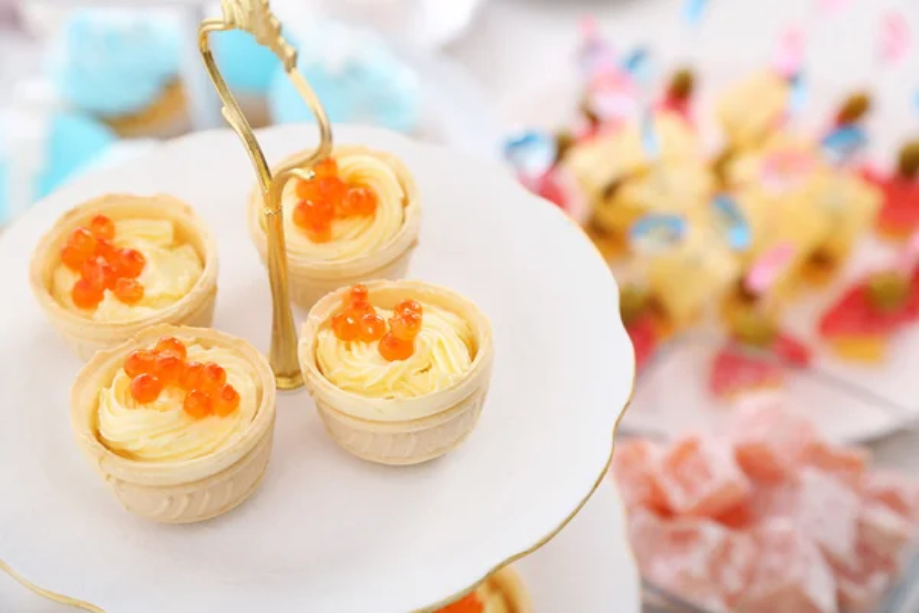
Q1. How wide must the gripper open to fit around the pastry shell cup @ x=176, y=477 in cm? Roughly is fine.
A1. 5 cm.

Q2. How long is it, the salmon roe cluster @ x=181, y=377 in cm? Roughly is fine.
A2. 3 cm.

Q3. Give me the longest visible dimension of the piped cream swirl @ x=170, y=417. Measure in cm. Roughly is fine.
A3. 4 cm.

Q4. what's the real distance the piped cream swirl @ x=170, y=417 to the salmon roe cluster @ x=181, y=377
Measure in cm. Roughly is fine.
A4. 1 cm.

